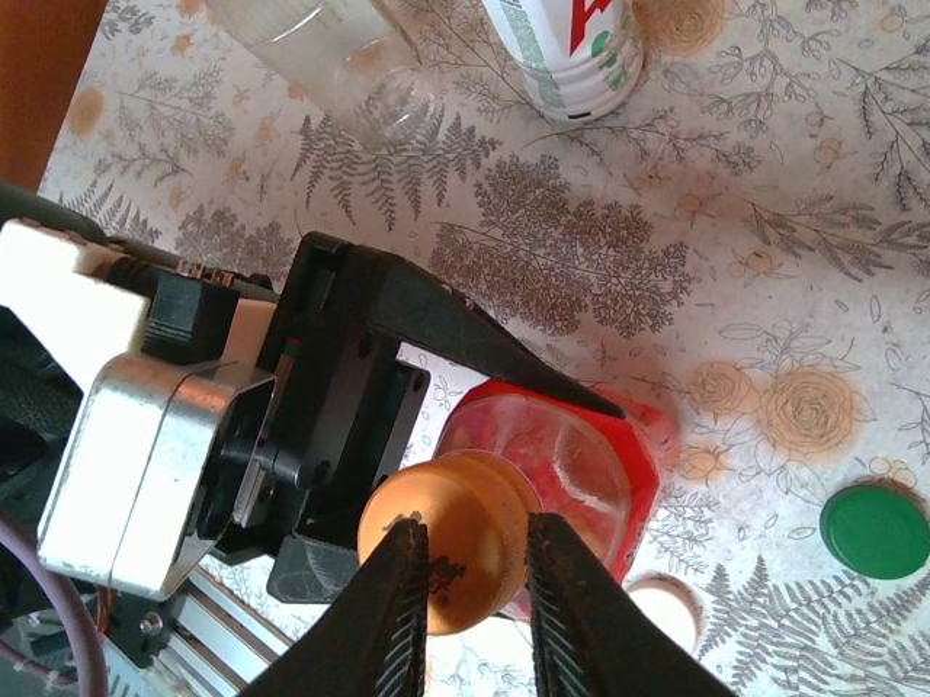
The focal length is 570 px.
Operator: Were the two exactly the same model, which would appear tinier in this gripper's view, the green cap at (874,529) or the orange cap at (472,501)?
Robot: the green cap
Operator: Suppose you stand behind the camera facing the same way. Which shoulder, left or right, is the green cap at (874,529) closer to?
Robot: right
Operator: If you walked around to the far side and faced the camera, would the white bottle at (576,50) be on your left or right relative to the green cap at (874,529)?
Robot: right
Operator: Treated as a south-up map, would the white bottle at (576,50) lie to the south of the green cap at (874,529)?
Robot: yes
